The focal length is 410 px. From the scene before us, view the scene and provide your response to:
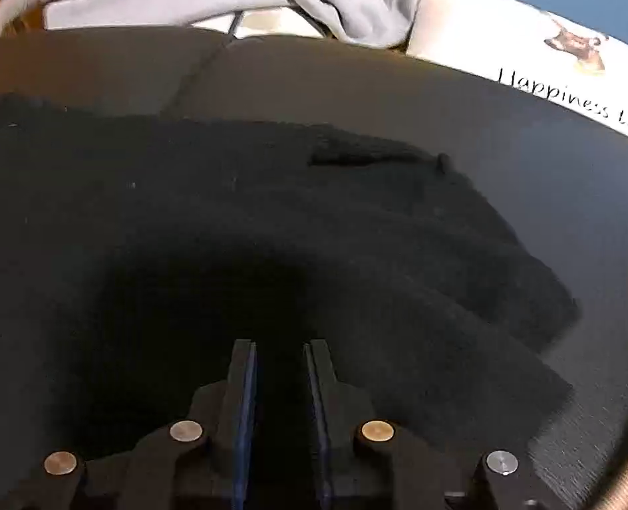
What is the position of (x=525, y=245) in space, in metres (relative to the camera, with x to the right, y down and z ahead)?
(0.114, -0.004, 0.196)

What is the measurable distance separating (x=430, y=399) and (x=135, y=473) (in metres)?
0.112

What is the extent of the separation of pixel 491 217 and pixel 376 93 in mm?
119

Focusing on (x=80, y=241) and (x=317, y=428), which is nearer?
(x=317, y=428)

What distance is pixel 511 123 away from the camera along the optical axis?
0.813ft

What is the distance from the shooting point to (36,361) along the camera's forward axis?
0.151 m

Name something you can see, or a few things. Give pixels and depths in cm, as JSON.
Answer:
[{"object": "white cushion", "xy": [561, 70], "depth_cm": 43.6}]

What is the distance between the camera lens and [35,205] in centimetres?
18.3

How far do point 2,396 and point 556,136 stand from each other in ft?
1.209

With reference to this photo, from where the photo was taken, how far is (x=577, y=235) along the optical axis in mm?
201

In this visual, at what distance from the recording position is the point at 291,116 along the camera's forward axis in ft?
0.805

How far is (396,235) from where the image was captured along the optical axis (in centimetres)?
19.3

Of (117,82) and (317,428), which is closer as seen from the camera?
(317,428)

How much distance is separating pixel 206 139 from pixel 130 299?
4.09 inches

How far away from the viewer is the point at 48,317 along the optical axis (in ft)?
0.519

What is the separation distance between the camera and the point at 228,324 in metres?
0.157

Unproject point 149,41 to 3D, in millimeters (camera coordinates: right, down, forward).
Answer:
(-145, -192, 306)

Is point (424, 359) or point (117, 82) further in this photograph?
point (117, 82)
